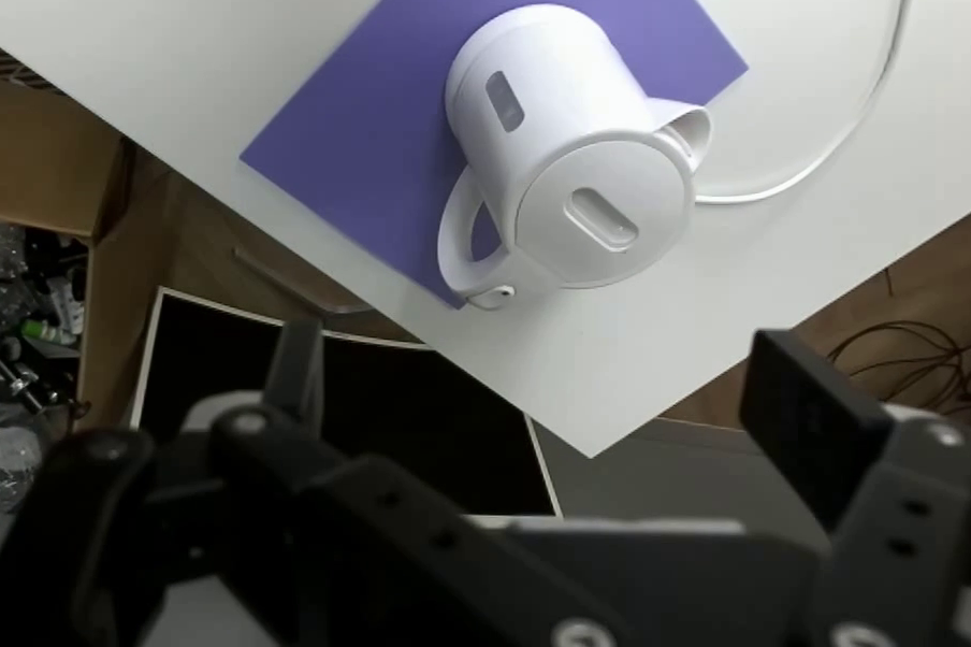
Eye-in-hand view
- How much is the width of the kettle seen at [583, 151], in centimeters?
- 15.3 centimeters.
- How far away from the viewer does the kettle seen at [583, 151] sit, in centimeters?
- 45.0 centimeters.
